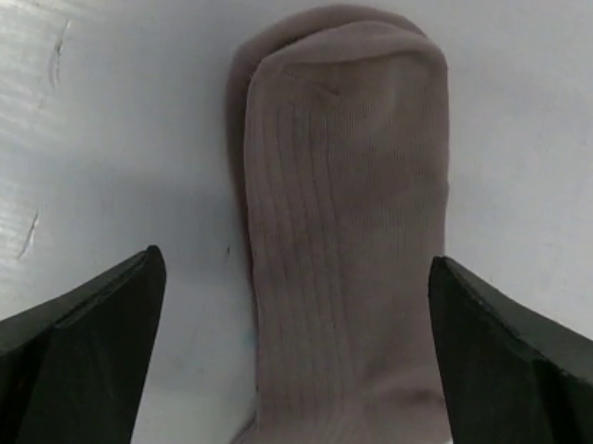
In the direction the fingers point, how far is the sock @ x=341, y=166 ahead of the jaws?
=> 5.8 cm.
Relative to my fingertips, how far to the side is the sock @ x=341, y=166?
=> 1.3 cm to the right.
